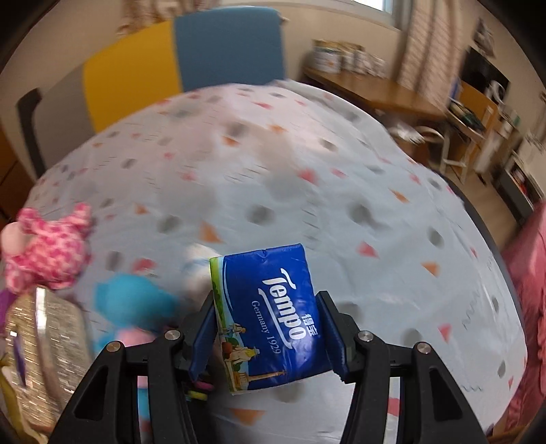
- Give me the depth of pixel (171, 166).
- 34.5 cm
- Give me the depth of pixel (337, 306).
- 21.4 cm
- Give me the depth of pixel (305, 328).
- 9.1 cm
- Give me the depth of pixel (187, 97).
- 47.7 cm
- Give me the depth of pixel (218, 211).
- 26.3 cm
